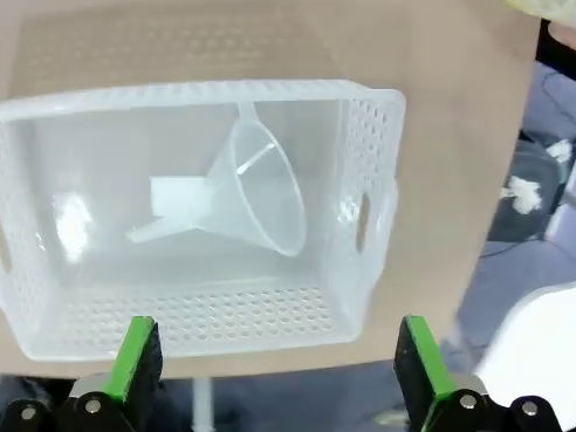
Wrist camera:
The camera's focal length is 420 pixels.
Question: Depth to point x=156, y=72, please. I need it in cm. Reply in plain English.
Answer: Around 27.9 centimeters.

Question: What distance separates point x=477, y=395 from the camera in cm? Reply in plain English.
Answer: 9.2 centimeters.

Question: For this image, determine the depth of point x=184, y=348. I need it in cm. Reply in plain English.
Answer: 32.1 centimeters from the camera.

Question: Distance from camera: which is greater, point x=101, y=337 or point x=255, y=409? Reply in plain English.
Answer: Point x=255, y=409, I'd say.

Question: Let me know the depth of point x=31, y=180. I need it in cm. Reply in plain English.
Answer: Roughly 29.8 centimeters.

